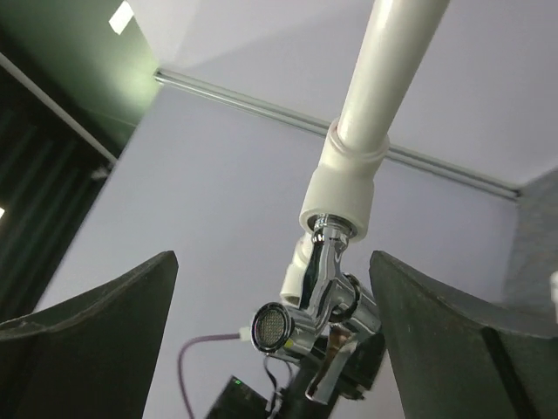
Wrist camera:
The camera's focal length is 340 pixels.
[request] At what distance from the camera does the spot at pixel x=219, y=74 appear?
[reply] 83.8 cm.
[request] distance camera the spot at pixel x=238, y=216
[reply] 80.8 cm.
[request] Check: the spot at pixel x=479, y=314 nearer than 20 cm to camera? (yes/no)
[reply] Yes.
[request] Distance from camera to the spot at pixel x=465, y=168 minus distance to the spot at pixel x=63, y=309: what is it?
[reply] 71.0 cm.
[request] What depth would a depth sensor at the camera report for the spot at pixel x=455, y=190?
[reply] 81.4 cm.
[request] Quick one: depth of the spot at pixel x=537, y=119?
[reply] 58.0 cm.
